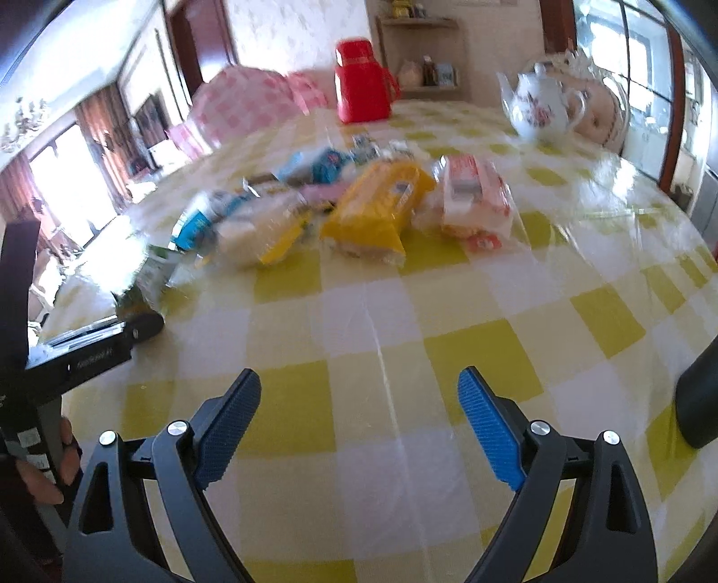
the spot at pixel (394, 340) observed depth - 0.158 m.
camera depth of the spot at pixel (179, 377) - 0.158 m.
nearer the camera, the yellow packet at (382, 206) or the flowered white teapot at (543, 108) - The yellow packet.
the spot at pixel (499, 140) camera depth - 0.402 m.
